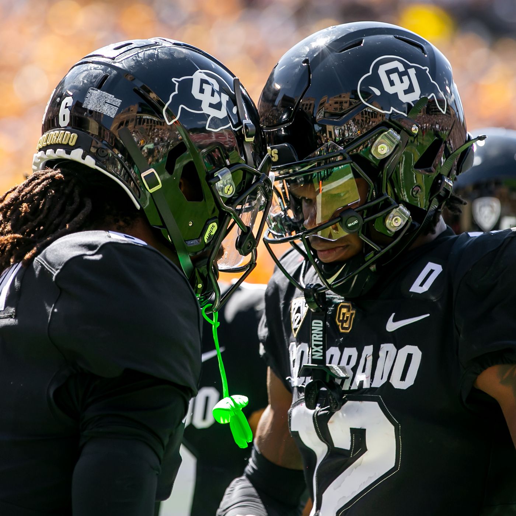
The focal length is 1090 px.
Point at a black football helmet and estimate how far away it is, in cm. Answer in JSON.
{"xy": [362, 139], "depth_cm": 127.6}
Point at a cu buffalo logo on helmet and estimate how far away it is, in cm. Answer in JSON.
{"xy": [398, 86], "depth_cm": 129.7}
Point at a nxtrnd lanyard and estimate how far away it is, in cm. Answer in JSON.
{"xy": [319, 356], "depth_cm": 128.3}
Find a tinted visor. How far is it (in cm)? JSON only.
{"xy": [320, 189], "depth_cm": 128.8}
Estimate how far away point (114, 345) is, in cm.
96.4
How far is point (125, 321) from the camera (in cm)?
96.8
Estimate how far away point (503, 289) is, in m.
1.14
